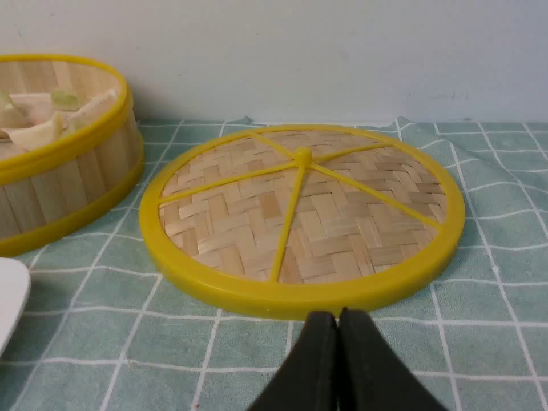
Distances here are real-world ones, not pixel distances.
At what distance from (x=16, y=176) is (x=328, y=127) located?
27.5cm

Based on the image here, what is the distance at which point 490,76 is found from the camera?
52.0 centimetres

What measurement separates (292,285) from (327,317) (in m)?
0.22

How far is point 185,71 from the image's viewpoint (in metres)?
0.56

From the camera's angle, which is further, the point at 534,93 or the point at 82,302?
the point at 534,93

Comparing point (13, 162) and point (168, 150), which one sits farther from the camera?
point (168, 150)

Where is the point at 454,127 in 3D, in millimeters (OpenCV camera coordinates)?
(193, -84, 543)

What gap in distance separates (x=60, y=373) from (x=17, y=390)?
0.075 feet

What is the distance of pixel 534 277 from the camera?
336 mm

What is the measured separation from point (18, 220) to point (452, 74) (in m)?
0.42

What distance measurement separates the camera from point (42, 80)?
0.57 meters

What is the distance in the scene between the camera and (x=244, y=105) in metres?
0.57

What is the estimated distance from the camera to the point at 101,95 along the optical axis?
53.4 centimetres

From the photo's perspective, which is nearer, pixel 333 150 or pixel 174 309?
pixel 174 309

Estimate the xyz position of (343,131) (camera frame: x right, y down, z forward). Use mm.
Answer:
(68, -72, 502)

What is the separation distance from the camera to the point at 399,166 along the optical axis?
0.42 metres

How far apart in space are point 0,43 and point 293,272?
1.396 feet

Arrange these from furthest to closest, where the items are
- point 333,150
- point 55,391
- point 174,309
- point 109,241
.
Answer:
point 333,150, point 109,241, point 174,309, point 55,391

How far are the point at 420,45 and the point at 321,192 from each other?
0.743 ft

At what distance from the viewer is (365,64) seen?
0.53m

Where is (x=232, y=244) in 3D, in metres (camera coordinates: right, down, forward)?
(-0.029, 0.027, 0.360)

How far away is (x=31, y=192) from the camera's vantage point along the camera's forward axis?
1.267ft

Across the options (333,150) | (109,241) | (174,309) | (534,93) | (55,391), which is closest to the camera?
(55,391)
